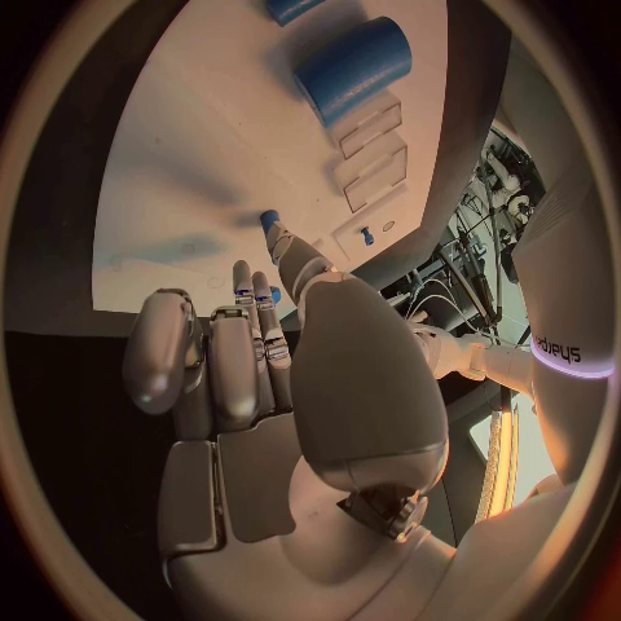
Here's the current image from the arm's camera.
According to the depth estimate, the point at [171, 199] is 9.0 centimeters from the camera.
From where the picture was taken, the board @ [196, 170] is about 8.5 centimeters away.
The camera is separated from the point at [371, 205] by 19.7 centimeters.
